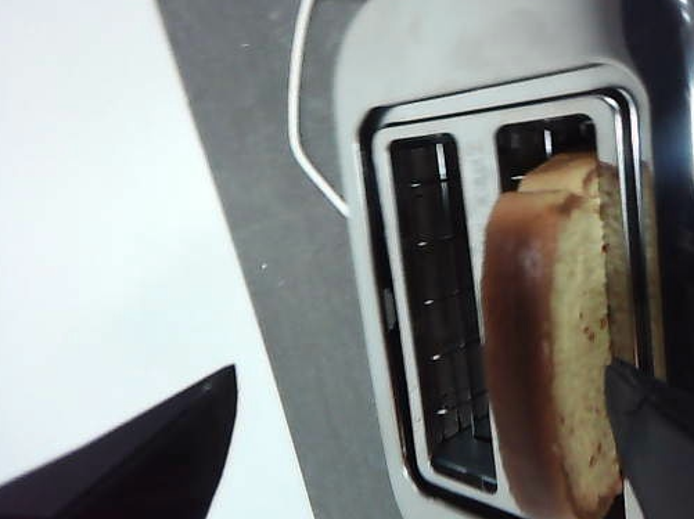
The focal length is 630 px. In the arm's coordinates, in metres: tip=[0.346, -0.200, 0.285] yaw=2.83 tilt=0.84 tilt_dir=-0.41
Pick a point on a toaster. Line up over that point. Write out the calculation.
Toaster: pixel (637, 46)
Going straight down, the gripper lands at: (581, 313)
Offset right in the image ≈ -0.004 m
Offset up in the image ≈ 0.069 m
Image right, in the arm's axes = (cos(yaw), sin(yaw)) = (cos(2.83), sin(2.83)) = (-0.952, 0.307)
Image up, in the arm's axes = (-sin(yaw), cos(yaw)) = (-0.307, -0.952)
Move = offset right × image right + offset up × image up = -0.004 × (-0.952, 0.307) + 0.069 × (-0.307, -0.952) = (-0.017, -0.067) m
Target = tip + move = (0.346, -0.200) + (-0.017, -0.067) = (0.329, -0.267) m
Distance to move = √((-0.017)² + (-0.067)²) = 0.069 m
Lined up before moving (within 0.02 m)? 0.069 ≥ 0.02, so no
